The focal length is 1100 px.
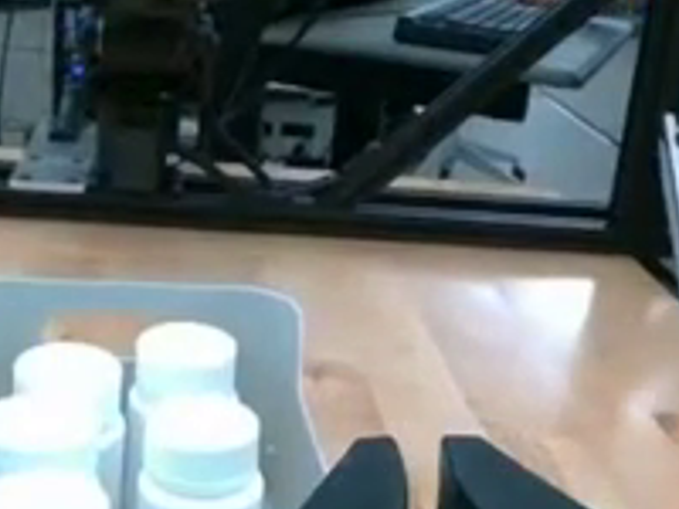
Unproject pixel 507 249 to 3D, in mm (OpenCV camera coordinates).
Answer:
(119, -3, 792)

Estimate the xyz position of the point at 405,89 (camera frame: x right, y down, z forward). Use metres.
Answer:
(0.076, -0.194, 1.307)

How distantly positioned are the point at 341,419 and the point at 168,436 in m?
0.188

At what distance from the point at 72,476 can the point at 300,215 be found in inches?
18.86

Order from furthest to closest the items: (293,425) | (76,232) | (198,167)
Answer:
(198,167), (76,232), (293,425)

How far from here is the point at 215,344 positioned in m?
0.400

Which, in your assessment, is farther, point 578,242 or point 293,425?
point 578,242

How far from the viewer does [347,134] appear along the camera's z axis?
1.351 m

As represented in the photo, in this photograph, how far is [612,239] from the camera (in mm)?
814

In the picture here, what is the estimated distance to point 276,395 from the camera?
16.80 inches

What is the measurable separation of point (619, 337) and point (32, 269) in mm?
352

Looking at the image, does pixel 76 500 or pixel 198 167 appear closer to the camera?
pixel 76 500

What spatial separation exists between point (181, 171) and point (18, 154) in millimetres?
122

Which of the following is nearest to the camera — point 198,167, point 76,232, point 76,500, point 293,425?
point 76,500

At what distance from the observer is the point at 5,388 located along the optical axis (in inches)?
16.42

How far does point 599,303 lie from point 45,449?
460 millimetres

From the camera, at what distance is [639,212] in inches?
31.76

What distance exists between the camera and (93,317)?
16.59 inches

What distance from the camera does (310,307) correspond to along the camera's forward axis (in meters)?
0.645

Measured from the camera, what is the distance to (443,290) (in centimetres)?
70.1

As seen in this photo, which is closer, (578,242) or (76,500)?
(76,500)

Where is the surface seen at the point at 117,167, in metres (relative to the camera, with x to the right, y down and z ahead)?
(-0.153, -0.059, 0.752)

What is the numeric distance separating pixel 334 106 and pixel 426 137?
0.545 meters
